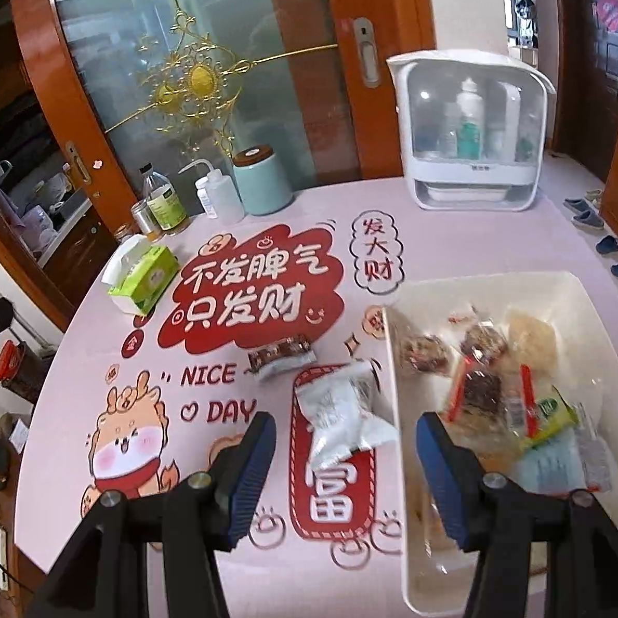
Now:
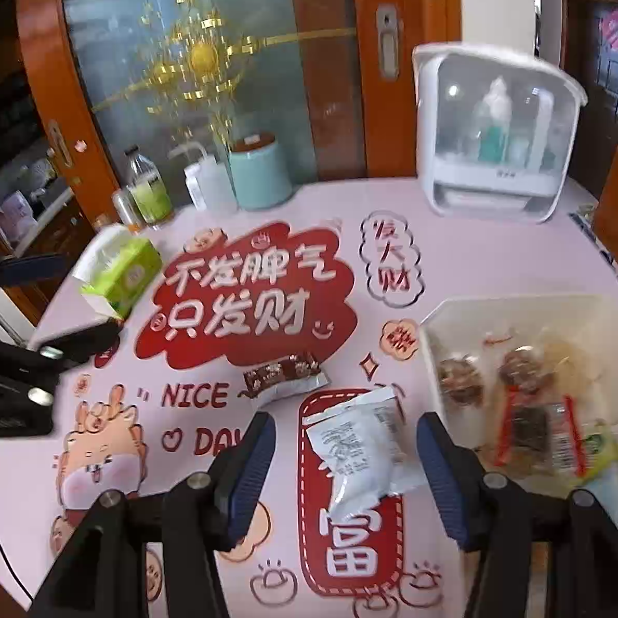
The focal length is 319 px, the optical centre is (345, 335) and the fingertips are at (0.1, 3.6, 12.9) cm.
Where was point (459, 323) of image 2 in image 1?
[426, 303]
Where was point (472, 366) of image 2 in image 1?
[437, 341]
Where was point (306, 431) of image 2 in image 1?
[297, 399]
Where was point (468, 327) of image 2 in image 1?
[435, 307]
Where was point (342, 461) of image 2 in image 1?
[320, 418]
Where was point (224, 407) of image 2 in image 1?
[232, 383]
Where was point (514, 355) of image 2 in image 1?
[474, 329]
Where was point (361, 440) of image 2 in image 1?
[336, 401]
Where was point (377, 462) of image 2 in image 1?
[349, 419]
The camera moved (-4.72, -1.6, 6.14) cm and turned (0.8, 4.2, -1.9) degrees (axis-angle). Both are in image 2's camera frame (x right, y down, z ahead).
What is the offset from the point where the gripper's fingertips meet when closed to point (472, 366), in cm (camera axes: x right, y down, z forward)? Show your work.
Same point in image 1: (437, 341)
Lens distortion: too large to triangulate
Estimated depth ≈ 30.7 cm
Right of the camera ≈ 13.0 cm
Down from the camera ≈ 3.1 cm
Offset = (right, down, depth) - fingertips = (13.0, 3.1, 30.7) - (0.1, 3.6, 12.9) = (12.9, -0.5, 17.8) cm
Would the fingertips close on that exact spot? no
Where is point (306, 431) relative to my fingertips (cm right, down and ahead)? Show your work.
Same point in image 1: (297, 399)
Lens distortion: small
Corrected for the turn = (297, 399) rotated by (-0.8, -4.2, 1.9) degrees = (270, 403)
Parallax in x = 270 - 306 = -36 px
Pixels from centre = 270 - 345 = -75 px
Depth = (focal length · move right - pixels from centre · move ahead) / parallax = (319 · (-4.72) - (-75) · 6.14) / (-36) = (-1505.68 - (-460.5)) / (-36) = -1045.18 / (-36) = 29.0 cm
Right of the camera ≈ -3.7 cm
Down from the camera ≈ 9.1 cm
Offset = (right, down, depth) - fingertips = (-3.7, 9.1, 29.0) - (0.1, 3.6, 12.9) = (-3.8, 5.5, 16.1) cm
Would the fingertips close on that exact spot? no
